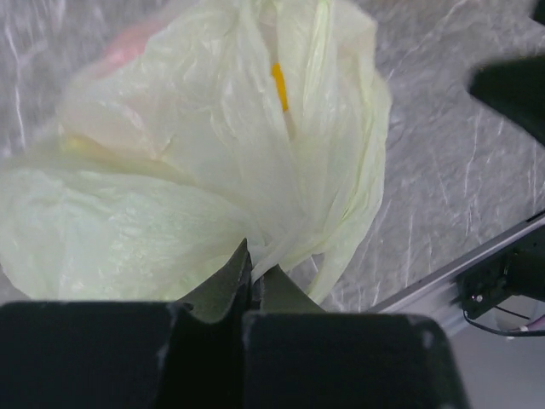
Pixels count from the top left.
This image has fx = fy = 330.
How far from the camera would you say point (385, 296) is?
41.7 cm
How far from the camera would you say point (511, 33) is?
45.7 cm
How far from the camera would you say point (20, 115) is?
27.2 cm
How far from the camera would you say point (513, 142) is?
47.5 cm
How far from the camera would you say point (356, 281) is?
40.0 cm
